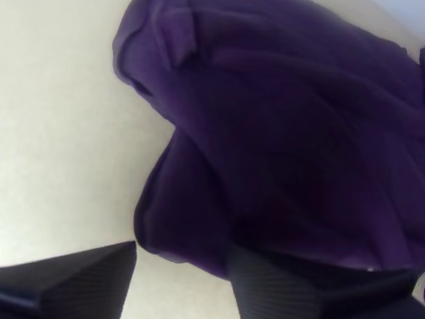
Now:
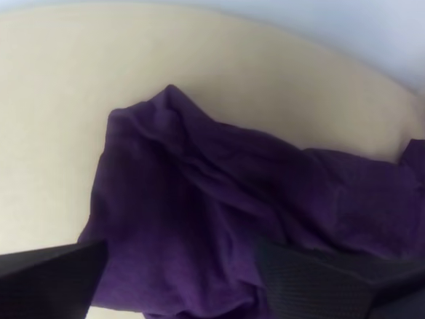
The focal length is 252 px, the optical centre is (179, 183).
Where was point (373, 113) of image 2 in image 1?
[359, 11]
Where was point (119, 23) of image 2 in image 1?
out of view
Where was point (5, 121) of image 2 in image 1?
out of view
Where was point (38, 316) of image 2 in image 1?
on the gripper
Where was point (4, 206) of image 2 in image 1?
out of view
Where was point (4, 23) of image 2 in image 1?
out of view
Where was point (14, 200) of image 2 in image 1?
out of view
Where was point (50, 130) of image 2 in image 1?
out of view
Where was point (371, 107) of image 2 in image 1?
[357, 7]
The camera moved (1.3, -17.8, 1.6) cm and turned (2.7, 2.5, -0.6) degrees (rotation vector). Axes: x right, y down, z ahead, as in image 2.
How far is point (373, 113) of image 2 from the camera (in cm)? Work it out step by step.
Same point in image 1: (359, 11)
Lens distortion: too large to triangulate
Depth ≈ 28.2 cm
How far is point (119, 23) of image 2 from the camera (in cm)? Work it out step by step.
Same point in image 1: out of view, so can't triangulate
Depth ≈ 20.7 cm
